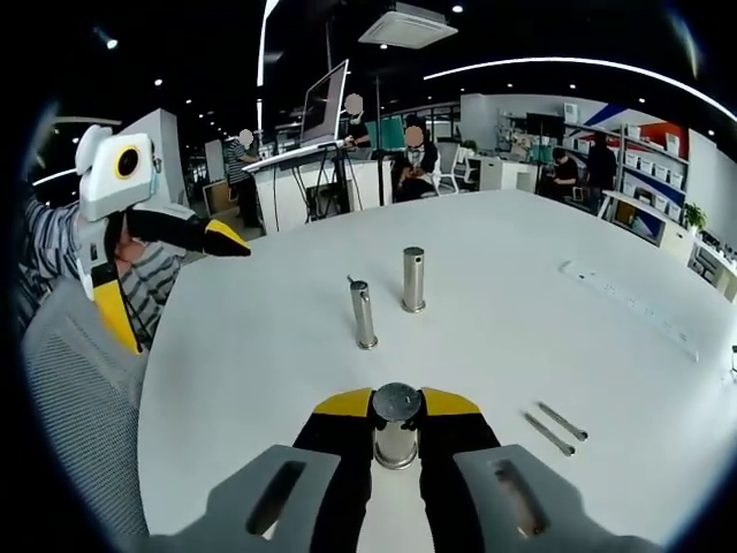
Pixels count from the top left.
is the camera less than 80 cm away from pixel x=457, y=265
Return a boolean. True
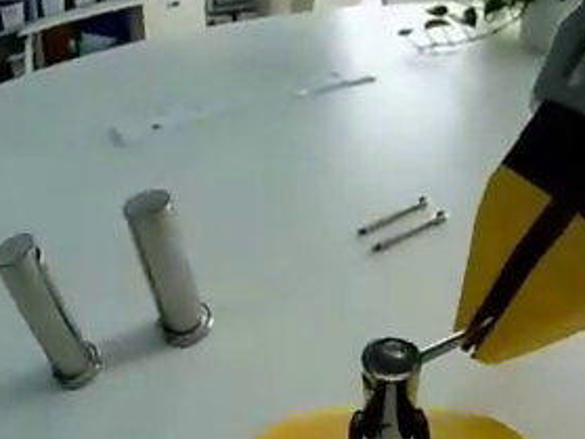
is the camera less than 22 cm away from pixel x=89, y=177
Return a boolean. False
